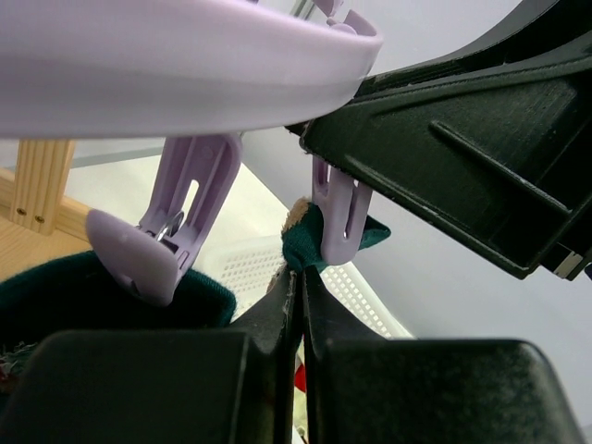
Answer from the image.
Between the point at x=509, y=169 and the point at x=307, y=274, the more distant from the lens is the point at x=307, y=274.
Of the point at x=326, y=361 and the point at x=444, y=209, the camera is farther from the point at x=444, y=209.
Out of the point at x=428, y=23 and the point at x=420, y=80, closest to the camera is the point at x=420, y=80.
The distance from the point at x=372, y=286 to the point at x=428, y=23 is 538 millimetres.
